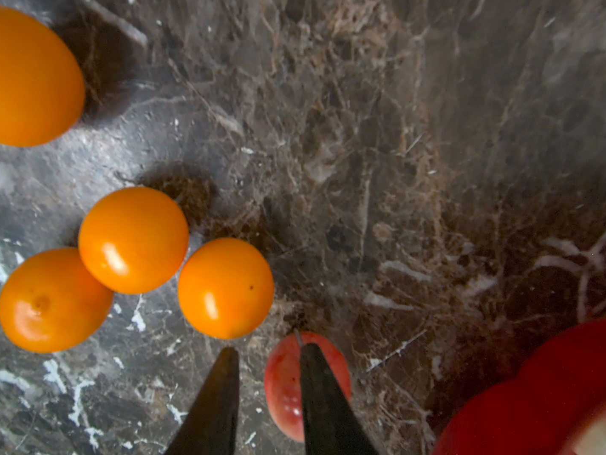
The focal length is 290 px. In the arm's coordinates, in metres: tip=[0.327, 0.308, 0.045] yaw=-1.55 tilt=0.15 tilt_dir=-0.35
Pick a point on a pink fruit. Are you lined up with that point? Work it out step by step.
Pink fruit: pixel (279, 382)
Spot straight below the gripper: (266, 298)
Error right in the image ≈ 0.004 m
Error up in the image ≈ -0.016 m
Image right, in the arm's axes = (cos(yaw), sin(yaw)) = (cos(-1.55), sin(-1.55)) = (0.021, -1.000)
Image up, in the arm's axes = (-sin(yaw), cos(yaw)) = (1.000, 0.021)
Move = error right × image right + error up × image up = 0.004 × (0.021, -1.000) + (-0.016) × (1.000, 0.021) = (-0.016, -0.004) m
New position = tip + move = (0.327, 0.308) + (-0.016, -0.004) = (0.311, 0.304) m
Distance to move = √((-0.016)² + (-0.004)²) = 0.016 m
Lined up (within 0.02 m)? 0.016 < 0.02, so yes
